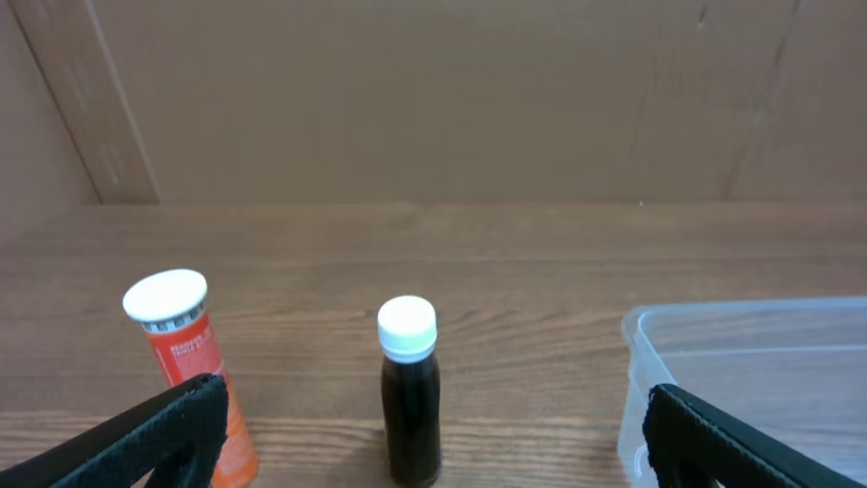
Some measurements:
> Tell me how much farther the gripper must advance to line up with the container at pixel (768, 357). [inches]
Approximately 6 inches.
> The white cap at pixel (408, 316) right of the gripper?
no
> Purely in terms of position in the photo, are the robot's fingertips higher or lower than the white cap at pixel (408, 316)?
In the photo, the robot's fingertips appear lower than the white cap at pixel (408, 316).
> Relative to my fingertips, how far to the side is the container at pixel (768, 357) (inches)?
8 inches to the right to line up with the container at pixel (768, 357).
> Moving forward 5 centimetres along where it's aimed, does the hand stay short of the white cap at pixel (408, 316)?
yes
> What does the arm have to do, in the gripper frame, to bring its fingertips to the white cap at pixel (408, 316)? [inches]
In the gripper's frame, the offset from the fingertips to the white cap at pixel (408, 316) is 1 inch to the left, 2 inches down and 4 inches forward.
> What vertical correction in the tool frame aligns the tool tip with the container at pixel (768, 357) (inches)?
In the end effector's frame, the vertical correction needed to align with the container at pixel (768, 357) is 4 inches down.
